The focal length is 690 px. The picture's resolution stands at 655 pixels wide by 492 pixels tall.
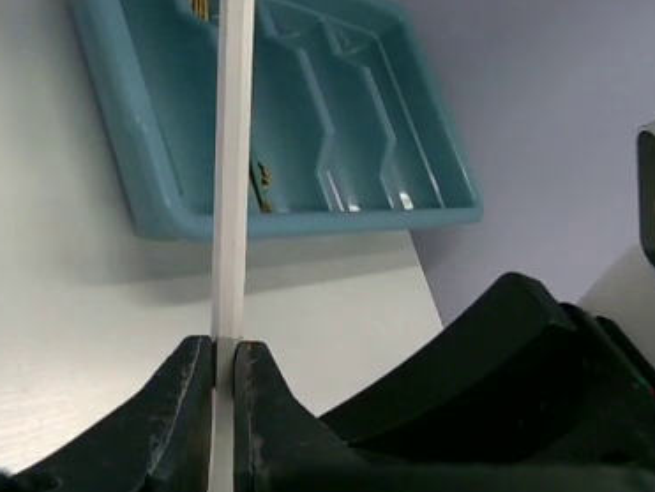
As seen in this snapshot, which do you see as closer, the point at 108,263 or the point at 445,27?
the point at 108,263

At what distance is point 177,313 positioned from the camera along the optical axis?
53.0cm

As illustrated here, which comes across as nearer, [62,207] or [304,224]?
[62,207]

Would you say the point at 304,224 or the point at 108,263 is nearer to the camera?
the point at 108,263

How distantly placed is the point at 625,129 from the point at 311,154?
36.8 centimetres

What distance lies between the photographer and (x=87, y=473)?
2.88 inches

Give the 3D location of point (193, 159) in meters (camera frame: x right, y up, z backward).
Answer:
(-0.115, 0.074, -0.585)

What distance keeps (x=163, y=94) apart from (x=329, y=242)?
0.792 feet

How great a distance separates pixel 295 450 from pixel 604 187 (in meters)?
0.797

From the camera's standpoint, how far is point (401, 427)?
0.166 meters

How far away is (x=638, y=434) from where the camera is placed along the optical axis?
0.144 m

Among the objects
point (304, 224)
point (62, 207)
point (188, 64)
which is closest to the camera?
point (62, 207)

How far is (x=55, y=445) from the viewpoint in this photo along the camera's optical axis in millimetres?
409

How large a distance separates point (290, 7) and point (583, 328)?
65.1cm

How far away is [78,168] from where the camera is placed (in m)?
0.506

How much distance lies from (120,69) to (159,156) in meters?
0.064

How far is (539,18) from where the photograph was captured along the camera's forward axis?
84.8cm

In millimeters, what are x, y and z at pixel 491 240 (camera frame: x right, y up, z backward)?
(201, 6, -884)

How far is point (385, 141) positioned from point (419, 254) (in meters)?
0.223

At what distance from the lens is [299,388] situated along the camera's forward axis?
2.002ft

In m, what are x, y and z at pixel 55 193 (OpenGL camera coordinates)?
(-0.196, 0.038, -0.481)

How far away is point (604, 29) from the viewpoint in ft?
2.653

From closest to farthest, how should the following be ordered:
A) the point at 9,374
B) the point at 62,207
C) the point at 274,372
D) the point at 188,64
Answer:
1. the point at 274,372
2. the point at 9,374
3. the point at 62,207
4. the point at 188,64
